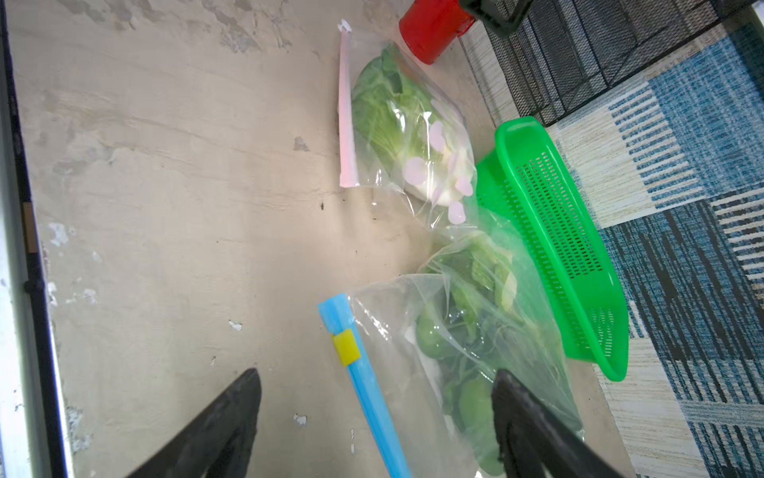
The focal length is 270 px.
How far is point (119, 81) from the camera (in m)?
0.19
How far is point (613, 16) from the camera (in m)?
0.50
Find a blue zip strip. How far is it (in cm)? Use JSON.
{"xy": [335, 311], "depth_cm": 12.9}
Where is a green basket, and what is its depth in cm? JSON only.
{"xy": [555, 211], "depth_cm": 54.3}
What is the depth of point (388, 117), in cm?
25.4
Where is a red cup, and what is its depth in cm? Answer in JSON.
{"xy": [436, 20], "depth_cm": 45.0}
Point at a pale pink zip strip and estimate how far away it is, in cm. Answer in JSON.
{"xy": [348, 166], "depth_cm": 20.2}
